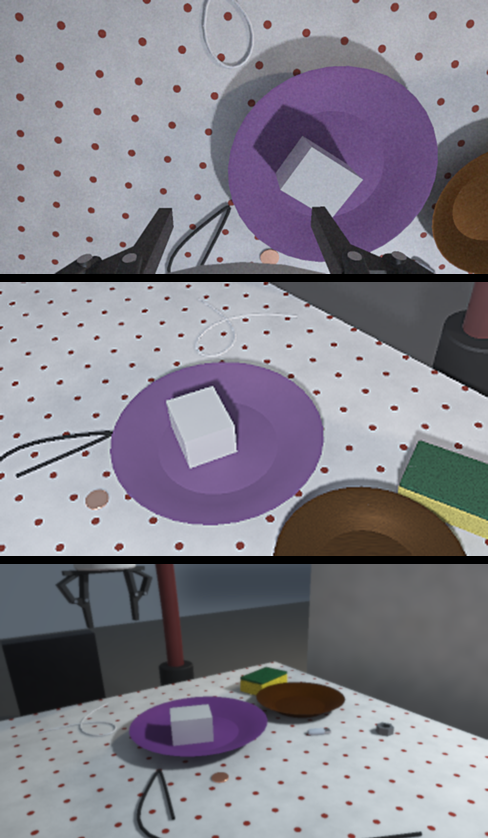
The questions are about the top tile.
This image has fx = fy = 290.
Q1. Need depth of the coin seen at column 269, row 256 from the camera.
1: 62.9cm
2: 37.7cm
A1. 2

Q2. How far into the scene is the plate seen at column 351, row 133, counting from the camera?
1: 23.0cm
2: 33.2cm
A2. 2

Q3. Tell me the depth offset from the block seen at column 317, row 177 to point column 402, row 221.
1: 2.6cm
2: 4.5cm
3: 0.9cm
4: 1.5cm
A3. 2

Q4. Would you say point column 305, row 105 sits under 20cm away from the camera?
1: Yes
2: No
A4. 2

Q5. From where the camera stands, is point column 250, row 258 or point column 216, row 66 closer?
1: point column 250, row 258
2: point column 216, row 66
A5. 2

Q6. How far away from the viewer does point column 27, row 117 sit?
1: 32.5cm
2: 51.4cm
3: 20.6cm
4: 81.1cm
A6. 1

Q7. Work out how far point column 135, row 161 is from the camera's viewpoint.
1: 9.5cm
2: 22.3cm
3: 14.5cm
4: 34.1cm
A7. 4

